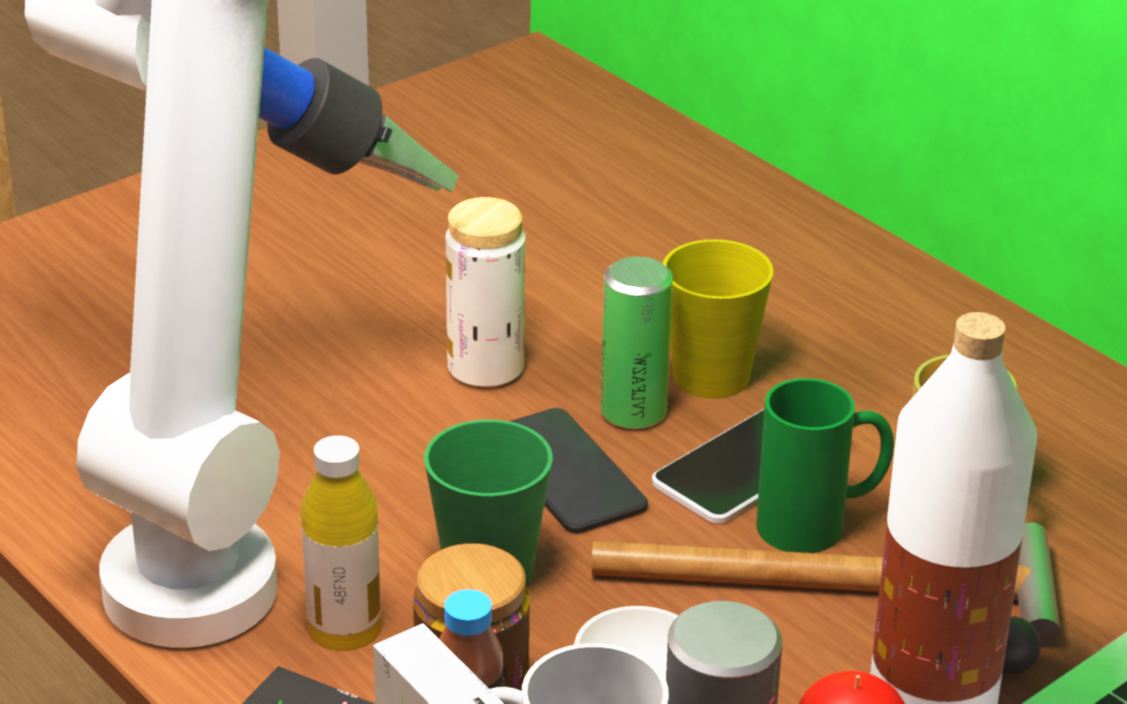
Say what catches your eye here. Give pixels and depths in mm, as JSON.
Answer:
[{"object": "bottle", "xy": [955, 526], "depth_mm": 1577}]

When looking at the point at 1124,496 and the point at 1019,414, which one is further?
the point at 1124,496

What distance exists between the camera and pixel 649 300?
75.03 inches

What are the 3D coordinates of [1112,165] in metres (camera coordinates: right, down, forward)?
(0.439, -0.149, 1.995)

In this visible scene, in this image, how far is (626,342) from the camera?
1.93 meters

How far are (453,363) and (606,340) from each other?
146mm

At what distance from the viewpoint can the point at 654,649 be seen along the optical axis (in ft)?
5.74

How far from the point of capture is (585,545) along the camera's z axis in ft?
6.09

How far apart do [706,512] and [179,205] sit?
1.617 ft

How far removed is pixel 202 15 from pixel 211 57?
2.8cm

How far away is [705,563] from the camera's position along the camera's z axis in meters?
1.81

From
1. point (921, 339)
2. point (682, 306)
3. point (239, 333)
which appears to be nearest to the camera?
point (239, 333)

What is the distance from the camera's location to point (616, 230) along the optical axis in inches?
87.82

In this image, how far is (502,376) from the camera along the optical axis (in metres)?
2.01

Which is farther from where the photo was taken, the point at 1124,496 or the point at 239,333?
the point at 1124,496

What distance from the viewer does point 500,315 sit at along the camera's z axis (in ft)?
6.50

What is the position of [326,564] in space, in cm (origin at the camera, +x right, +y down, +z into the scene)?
(-16.3, 14.6, 171.1)

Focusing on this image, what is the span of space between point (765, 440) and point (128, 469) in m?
0.46
